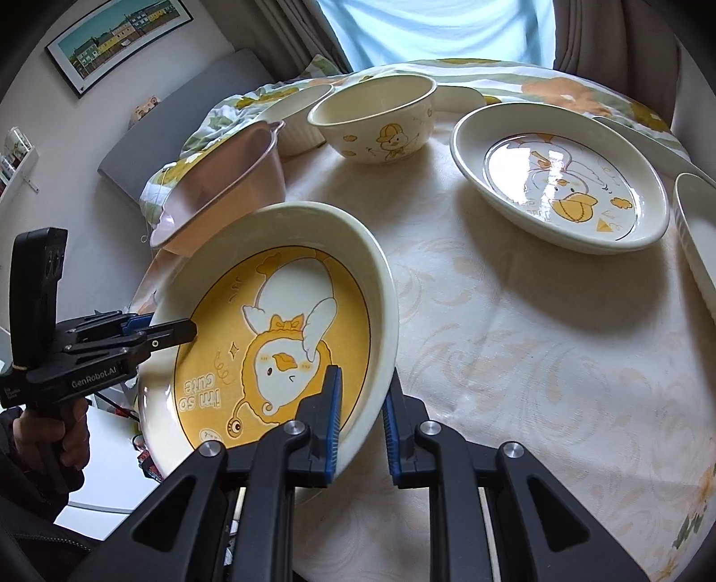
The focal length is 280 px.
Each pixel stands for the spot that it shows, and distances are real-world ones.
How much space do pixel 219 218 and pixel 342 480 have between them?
18.7 centimetres

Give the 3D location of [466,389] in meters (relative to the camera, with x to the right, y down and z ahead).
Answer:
(0.050, 0.039, 0.117)

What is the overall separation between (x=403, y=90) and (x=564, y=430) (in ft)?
0.93

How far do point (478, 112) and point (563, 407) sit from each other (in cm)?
21.9

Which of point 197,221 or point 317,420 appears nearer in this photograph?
point 317,420

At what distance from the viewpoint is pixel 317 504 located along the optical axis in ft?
0.36

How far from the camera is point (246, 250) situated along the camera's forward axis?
0.20 metres

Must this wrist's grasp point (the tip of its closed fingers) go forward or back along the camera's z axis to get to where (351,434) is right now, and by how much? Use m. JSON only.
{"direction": "back", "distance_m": 0.038}

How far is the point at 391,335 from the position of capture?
0.10 meters

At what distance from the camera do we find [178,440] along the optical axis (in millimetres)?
140

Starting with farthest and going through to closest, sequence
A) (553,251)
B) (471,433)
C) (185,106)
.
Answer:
(185,106) → (553,251) → (471,433)

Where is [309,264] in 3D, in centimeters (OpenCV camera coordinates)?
(-3.2, -2.7, 17.4)

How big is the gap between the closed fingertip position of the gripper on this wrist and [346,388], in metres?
0.008

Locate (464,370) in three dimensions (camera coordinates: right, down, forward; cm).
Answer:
(5.0, 3.0, 12.1)

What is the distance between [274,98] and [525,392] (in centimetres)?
132.5

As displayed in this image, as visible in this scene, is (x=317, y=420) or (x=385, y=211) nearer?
(x=317, y=420)

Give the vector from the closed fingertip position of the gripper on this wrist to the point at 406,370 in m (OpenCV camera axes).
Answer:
(0.022, -0.005, 0.001)

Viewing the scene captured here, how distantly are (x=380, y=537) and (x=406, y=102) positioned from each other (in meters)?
0.32

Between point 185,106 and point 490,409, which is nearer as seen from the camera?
point 490,409

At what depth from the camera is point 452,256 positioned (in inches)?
5.94

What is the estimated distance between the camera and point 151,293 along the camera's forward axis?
25.5 cm

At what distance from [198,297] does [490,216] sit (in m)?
0.23

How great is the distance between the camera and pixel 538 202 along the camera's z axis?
0.15m

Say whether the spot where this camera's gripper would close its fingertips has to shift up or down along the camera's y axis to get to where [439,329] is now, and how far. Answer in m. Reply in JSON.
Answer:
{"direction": "up", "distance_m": 0.025}

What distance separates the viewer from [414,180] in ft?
0.63

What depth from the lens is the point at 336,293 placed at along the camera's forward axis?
15.7 centimetres

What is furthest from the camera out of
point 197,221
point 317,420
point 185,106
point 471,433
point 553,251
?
point 185,106
